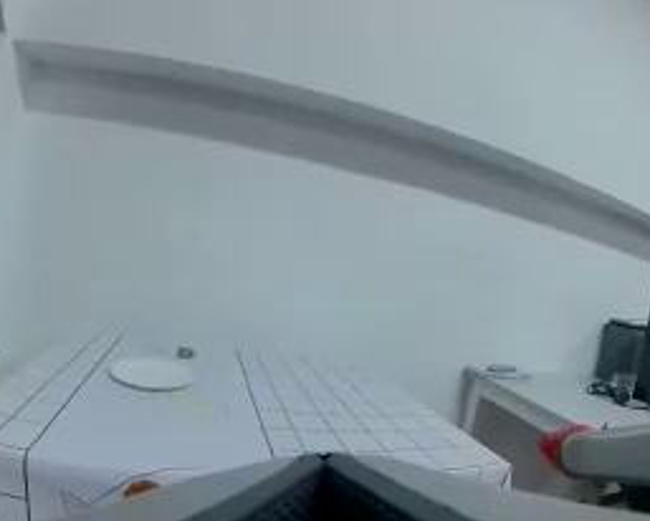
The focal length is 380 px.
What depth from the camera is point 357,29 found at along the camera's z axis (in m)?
0.97

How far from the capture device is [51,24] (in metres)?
0.78

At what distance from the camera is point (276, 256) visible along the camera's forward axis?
1079 mm

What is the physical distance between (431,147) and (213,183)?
0.68m

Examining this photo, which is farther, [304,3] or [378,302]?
[378,302]

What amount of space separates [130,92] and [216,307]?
657 millimetres

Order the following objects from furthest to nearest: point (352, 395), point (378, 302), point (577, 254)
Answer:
1. point (577, 254)
2. point (378, 302)
3. point (352, 395)

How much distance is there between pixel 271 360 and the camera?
94.7cm

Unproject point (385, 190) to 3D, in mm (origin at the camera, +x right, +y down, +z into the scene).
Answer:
(184, -213, 1145)

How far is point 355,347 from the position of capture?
1.15 meters

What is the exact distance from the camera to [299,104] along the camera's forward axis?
1055 mm

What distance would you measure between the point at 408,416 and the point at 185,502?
2.402ft

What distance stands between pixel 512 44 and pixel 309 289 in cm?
104.2

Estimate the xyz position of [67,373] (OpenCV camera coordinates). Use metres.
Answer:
(-0.444, 0.190, 0.569)

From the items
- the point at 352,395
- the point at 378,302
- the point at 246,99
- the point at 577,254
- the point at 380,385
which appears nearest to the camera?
the point at 352,395

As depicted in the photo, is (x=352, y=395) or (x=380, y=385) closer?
(x=352, y=395)

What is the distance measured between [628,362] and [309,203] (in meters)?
1.40

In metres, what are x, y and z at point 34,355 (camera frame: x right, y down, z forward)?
(-0.837, 0.266, 0.927)

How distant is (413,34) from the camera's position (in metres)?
1.01

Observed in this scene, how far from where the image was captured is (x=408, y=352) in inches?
46.73

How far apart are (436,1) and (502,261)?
87.9cm

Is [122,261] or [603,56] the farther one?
[603,56]

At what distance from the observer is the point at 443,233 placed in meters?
1.20
